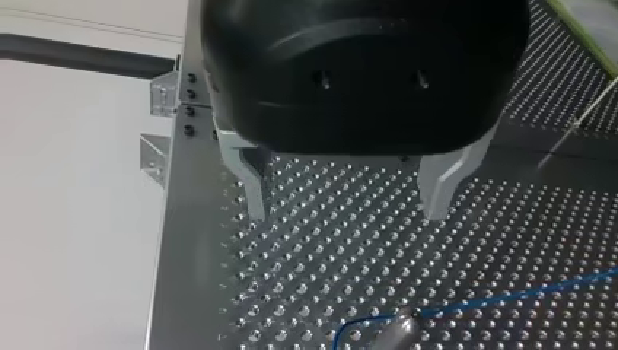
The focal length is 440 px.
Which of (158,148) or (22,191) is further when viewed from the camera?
(158,148)

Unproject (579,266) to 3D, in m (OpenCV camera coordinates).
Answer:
(0.284, 0.083, 0.475)

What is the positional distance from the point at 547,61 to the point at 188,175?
71.8cm

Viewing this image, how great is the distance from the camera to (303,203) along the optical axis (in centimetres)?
42.9

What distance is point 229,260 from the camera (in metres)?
0.365

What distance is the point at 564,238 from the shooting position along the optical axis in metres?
0.499

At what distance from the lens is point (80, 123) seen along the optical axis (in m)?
0.455

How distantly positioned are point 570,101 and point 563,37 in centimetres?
28.0

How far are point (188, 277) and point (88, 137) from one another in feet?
0.658

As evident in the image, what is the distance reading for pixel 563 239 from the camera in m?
0.499

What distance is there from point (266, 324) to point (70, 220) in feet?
0.623

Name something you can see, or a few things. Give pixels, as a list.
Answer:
- blue cable [510, 296]

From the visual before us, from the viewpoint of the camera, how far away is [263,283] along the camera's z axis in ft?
1.179

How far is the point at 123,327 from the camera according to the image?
0.333m

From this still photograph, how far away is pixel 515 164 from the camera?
57.1cm

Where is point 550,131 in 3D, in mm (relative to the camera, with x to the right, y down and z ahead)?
(345, -83, 650)

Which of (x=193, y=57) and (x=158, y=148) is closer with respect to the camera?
(x=158, y=148)
